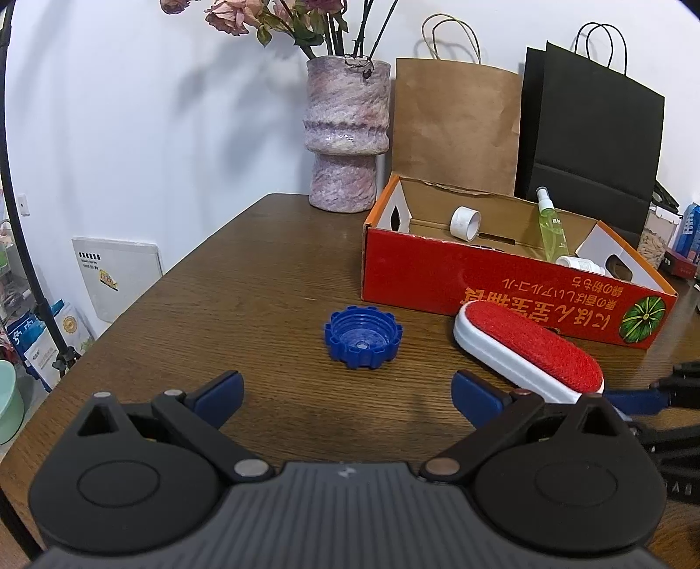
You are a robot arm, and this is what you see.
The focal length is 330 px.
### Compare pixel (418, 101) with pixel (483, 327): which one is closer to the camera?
pixel (483, 327)

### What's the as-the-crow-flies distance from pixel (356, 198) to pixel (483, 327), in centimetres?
32.5

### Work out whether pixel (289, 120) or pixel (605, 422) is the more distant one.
pixel (289, 120)

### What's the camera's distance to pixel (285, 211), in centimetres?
49.2

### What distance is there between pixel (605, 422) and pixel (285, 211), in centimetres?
48.6

